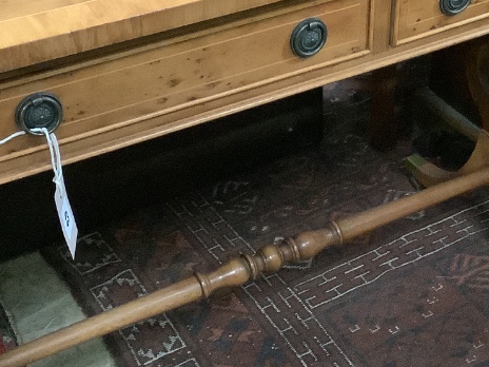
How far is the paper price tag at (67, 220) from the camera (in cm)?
97.0
